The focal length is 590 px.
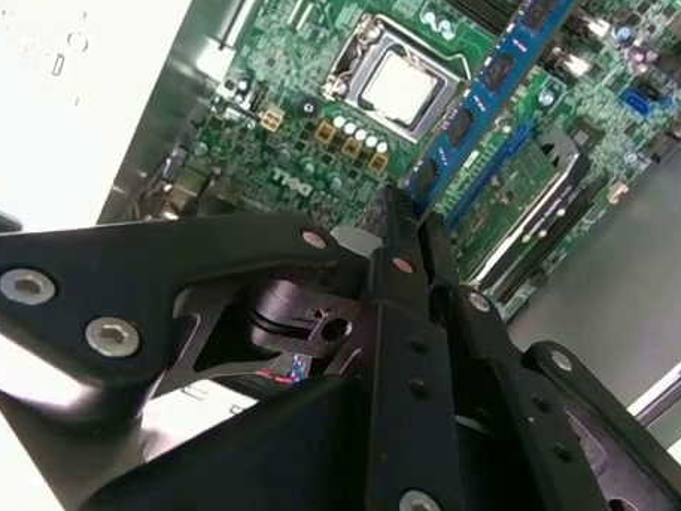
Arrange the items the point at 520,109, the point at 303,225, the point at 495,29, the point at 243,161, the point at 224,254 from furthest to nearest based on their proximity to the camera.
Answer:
the point at 243,161
the point at 520,109
the point at 495,29
the point at 303,225
the point at 224,254

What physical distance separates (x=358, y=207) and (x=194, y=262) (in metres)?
0.284

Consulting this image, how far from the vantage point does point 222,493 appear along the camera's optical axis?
65mm

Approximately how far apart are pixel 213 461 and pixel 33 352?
2.4 cm

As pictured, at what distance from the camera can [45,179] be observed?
8.55 inches

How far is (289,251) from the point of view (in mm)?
111

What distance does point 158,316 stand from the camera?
0.266ft

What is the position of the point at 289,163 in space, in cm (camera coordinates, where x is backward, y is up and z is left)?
(-36.1, 5.6, 3.0)

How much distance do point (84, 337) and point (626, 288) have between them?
1.044ft

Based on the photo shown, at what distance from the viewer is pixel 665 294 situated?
0.297m

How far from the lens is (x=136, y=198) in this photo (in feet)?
0.997

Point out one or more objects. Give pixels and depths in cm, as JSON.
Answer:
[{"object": "glossy green motherboard", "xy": [334, 94], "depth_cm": 33.5}]

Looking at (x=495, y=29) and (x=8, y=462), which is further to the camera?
(x=495, y=29)

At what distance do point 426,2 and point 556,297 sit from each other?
199 millimetres

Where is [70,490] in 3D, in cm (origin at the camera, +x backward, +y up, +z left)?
(-7.0, -2.8, 3.2)

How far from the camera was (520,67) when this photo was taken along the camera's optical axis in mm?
149

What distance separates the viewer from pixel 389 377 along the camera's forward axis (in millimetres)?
85

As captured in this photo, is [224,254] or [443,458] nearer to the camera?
[443,458]
